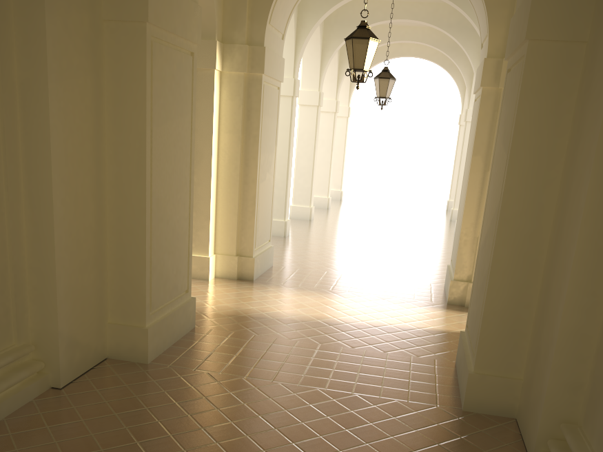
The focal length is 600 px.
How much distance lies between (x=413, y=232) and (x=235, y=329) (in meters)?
11.8

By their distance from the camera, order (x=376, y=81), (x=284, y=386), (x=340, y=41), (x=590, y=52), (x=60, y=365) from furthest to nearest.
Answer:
(x=340, y=41) → (x=376, y=81) → (x=284, y=386) → (x=60, y=365) → (x=590, y=52)

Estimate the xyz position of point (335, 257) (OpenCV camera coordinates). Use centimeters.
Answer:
(80, 73, 1398)

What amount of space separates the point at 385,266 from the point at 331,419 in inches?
313

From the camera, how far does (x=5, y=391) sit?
5357mm

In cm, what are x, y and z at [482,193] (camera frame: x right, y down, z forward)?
(299, -52, 1018)

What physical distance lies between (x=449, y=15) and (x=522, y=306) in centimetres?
1453

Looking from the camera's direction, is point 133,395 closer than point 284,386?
Yes

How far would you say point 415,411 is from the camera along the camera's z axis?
599 cm

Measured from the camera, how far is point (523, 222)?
5.80 metres

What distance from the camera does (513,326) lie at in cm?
593

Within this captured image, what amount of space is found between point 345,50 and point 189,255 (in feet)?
55.0

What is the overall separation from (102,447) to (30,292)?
5.95ft

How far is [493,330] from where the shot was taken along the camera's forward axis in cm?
597

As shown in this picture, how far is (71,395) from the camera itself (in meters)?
5.76

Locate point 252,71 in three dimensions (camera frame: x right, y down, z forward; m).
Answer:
(-0.82, -2.57, 10.64)

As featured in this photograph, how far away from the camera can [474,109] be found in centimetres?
1104

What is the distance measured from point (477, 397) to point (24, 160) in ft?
16.2

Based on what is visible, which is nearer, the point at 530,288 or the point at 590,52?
the point at 590,52

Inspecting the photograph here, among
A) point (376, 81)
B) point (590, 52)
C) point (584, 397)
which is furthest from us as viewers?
point (376, 81)

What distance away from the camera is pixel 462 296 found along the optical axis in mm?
10394

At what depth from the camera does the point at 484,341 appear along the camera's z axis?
19.7 ft
